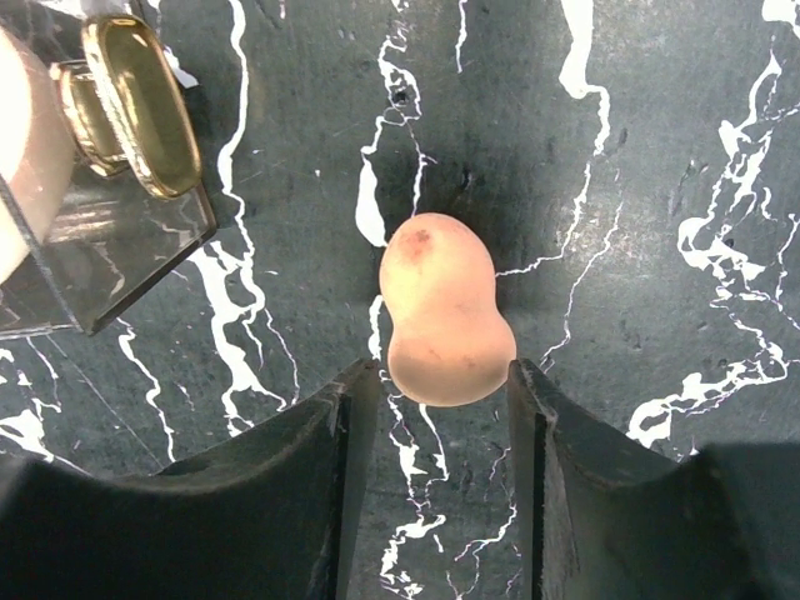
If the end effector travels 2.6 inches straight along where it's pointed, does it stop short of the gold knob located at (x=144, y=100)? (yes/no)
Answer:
no
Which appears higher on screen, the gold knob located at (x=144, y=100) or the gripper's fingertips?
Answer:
the gold knob located at (x=144, y=100)
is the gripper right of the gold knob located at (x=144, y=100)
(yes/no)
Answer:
yes
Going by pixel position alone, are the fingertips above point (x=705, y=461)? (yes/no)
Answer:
yes
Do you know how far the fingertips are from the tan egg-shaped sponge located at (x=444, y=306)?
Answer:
about 0.7 inches
